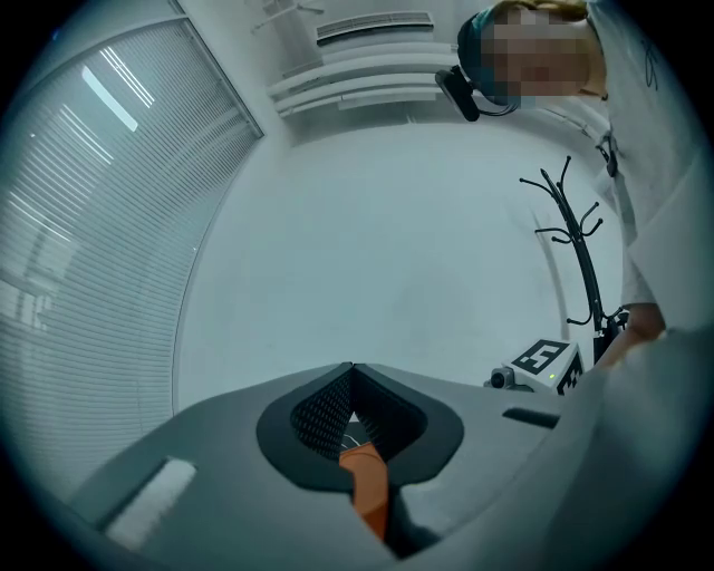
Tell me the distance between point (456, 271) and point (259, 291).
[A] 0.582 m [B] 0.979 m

B

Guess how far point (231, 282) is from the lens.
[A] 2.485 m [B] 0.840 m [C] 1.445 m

B

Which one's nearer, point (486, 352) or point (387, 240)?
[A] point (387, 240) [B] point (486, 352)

B

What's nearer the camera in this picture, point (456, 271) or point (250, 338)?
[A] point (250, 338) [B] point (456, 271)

B

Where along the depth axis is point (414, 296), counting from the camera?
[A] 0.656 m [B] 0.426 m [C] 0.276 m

A

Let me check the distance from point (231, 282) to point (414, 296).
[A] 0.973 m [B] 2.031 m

A

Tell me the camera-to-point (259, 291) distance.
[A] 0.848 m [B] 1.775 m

A

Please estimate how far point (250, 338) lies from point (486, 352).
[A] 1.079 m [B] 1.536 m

A

